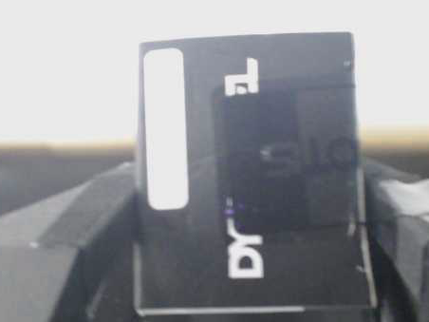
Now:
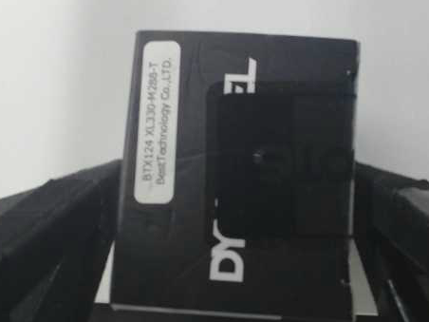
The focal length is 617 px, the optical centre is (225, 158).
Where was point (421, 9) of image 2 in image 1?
out of view
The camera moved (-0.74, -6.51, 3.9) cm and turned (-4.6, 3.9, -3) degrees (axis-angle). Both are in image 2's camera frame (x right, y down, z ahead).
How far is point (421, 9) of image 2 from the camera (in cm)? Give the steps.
In image 1: out of view, so can't triangulate
Depth ≈ 18.7 cm
